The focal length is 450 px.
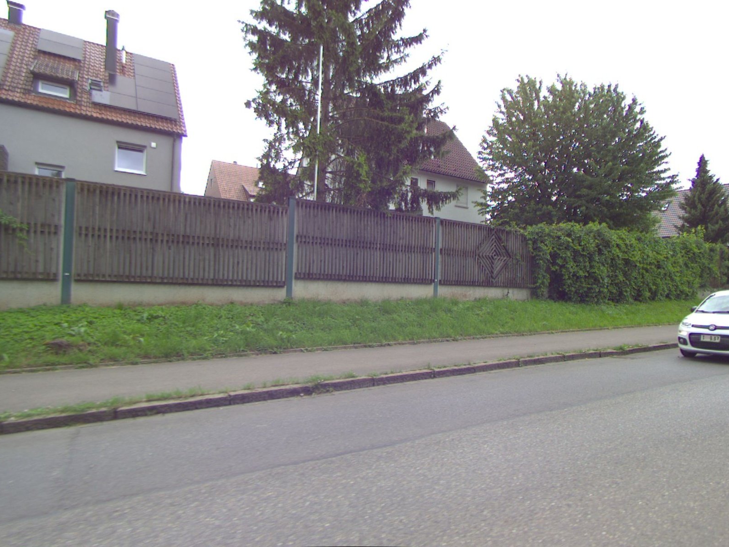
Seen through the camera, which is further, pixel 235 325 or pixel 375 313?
pixel 375 313

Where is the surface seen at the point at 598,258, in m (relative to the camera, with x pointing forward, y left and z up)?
(17.40, -9.01, 0.56)

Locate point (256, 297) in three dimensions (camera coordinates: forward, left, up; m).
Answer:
(11.47, 2.77, -0.59)

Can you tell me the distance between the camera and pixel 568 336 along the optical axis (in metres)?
12.0

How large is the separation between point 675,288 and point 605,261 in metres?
5.74

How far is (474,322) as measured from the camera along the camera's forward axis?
40.5 feet

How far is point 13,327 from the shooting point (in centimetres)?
772

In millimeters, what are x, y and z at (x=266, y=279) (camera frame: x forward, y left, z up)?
(11458, 2524, -150)

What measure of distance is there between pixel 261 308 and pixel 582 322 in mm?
10116

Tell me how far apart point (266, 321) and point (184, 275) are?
241cm

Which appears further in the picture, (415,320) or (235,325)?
(415,320)

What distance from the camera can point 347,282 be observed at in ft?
42.2

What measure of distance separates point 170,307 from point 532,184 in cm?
1911

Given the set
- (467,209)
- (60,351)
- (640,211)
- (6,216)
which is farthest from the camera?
(467,209)

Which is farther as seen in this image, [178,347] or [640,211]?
[640,211]

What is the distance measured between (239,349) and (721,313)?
10.4 m

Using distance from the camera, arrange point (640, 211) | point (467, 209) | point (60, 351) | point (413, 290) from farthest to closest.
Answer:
point (467, 209) → point (640, 211) → point (413, 290) → point (60, 351)

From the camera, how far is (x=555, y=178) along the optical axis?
2225 centimetres

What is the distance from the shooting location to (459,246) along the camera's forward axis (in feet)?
49.2

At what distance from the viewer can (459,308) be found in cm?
1306

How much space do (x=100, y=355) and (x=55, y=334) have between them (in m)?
1.00

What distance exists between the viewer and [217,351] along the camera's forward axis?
331 inches

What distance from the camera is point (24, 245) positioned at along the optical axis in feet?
29.2
